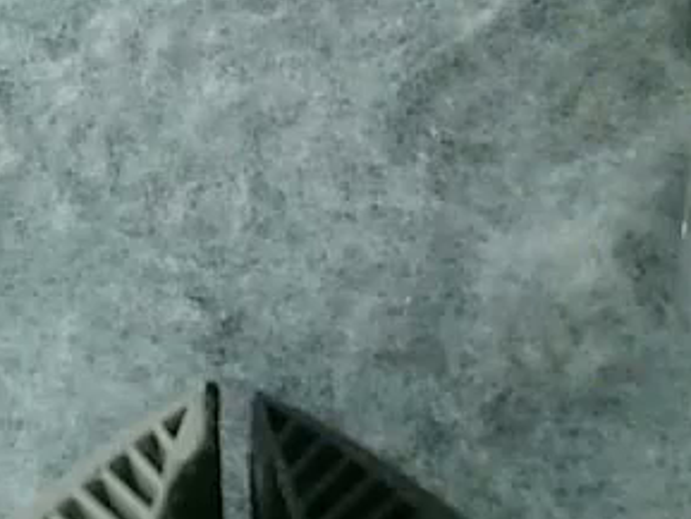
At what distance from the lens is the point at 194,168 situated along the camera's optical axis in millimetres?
155

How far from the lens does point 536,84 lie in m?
0.15

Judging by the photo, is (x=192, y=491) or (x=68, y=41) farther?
(x=68, y=41)

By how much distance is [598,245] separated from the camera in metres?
0.15

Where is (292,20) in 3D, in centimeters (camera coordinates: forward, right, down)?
(15.9, -0.8, -3.5)

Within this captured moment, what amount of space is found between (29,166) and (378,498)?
0.249ft

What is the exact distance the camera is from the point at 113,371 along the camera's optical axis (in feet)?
0.49

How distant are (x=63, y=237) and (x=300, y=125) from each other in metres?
0.04

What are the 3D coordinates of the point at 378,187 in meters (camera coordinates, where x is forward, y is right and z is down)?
(0.153, 0.005, -0.010)

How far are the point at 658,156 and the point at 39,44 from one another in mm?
91

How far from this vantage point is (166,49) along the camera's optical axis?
0.16 meters

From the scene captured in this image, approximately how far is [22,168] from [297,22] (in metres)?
0.04

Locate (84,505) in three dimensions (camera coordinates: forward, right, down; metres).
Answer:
(0.110, -0.027, 0.025)

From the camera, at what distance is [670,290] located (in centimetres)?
14.6

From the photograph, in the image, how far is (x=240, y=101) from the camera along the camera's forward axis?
0.16m

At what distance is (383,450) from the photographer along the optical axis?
14.4 cm

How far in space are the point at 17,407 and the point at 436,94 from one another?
0.241ft

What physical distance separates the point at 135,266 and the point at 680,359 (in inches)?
2.99

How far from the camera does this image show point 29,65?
160mm
